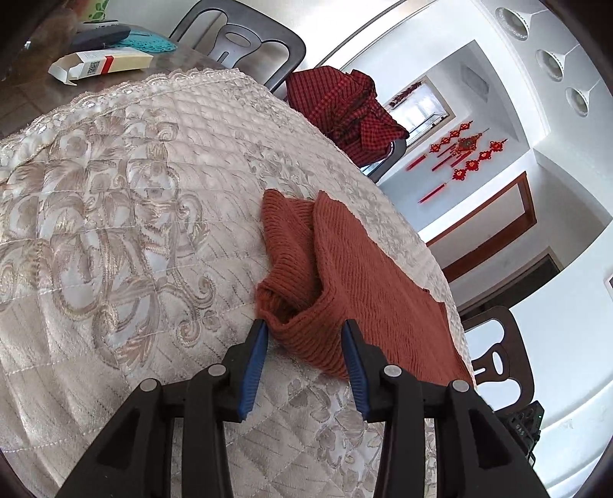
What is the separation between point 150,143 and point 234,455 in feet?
0.635

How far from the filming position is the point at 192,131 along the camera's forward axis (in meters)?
0.166

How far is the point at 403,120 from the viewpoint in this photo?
2.741 metres

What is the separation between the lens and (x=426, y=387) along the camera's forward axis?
0.225ft

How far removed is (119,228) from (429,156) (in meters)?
3.384

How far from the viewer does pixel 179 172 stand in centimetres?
13.5

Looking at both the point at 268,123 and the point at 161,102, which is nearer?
the point at 161,102

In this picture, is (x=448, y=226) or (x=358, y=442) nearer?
(x=358, y=442)

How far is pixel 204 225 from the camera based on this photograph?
0.428ft

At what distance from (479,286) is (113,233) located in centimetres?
320.0

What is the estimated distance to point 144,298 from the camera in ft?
0.279

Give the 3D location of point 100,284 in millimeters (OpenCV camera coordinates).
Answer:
(-85, 9, 72)

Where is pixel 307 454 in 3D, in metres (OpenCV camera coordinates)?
(0.003, 0.100, 0.093)

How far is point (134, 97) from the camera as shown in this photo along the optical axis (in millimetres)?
131

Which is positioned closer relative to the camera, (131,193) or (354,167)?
(131,193)

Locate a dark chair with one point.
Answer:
[238, 38]

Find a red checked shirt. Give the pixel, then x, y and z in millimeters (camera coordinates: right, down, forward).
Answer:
(345,104), at (132, -487, 596)

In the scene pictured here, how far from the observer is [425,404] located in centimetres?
6.2

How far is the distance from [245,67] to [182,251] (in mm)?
1002

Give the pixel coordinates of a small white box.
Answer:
(100, 65)

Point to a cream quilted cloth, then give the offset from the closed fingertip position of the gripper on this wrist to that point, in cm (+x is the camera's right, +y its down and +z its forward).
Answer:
[115,215], offset (-9.4, -5.9, -4.1)
